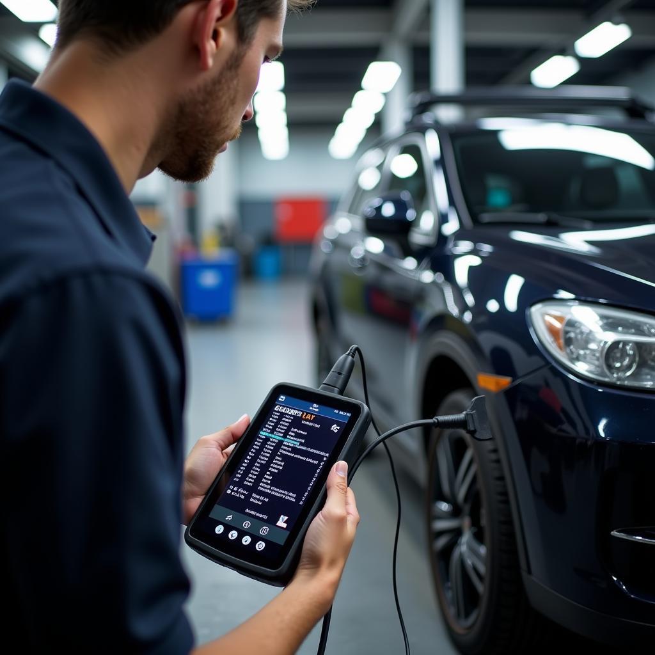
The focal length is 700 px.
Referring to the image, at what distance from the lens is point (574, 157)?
2.52 m

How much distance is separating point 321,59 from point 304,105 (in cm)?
373

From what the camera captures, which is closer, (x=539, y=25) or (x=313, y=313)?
(x=313, y=313)

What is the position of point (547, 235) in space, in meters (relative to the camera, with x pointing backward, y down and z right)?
(-1.87, -0.24, 0.59)

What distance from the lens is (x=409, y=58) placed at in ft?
34.2

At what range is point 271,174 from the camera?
20.5m

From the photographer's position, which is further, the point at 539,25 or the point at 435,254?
the point at 539,25

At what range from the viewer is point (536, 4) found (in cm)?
1007

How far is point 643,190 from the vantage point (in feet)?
8.07

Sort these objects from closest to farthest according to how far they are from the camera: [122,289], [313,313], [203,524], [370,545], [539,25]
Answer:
[122,289], [203,524], [370,545], [313,313], [539,25]

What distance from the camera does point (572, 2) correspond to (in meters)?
9.93

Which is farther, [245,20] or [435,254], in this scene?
[435,254]

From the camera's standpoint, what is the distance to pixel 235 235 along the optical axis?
15.9 m

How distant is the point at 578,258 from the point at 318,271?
8.17ft

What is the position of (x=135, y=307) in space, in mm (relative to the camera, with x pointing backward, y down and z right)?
(-575, -16, -157)

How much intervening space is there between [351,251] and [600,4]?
8507 millimetres

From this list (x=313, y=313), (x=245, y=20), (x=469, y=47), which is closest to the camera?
(x=245, y=20)

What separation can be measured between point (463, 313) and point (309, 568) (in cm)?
105

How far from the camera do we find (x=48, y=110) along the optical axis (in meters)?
0.69

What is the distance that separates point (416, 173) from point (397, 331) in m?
0.68

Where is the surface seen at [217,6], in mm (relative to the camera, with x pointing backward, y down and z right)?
(-756, -345, -119)

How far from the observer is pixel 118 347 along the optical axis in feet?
1.84

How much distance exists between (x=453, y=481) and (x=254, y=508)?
3.20 ft
